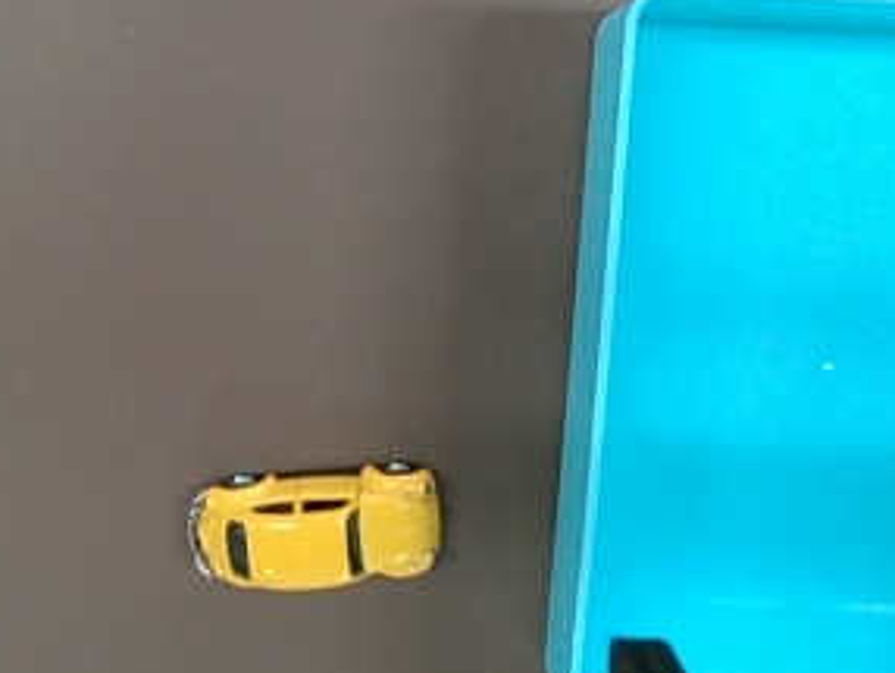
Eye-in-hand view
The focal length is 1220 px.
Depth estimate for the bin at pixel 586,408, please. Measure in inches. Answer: approx. 17.3 in
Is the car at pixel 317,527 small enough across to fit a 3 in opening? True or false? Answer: true
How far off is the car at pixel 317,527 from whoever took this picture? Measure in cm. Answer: approx. 50.6 cm
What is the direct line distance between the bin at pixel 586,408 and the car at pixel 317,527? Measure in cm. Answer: approx. 13.3 cm
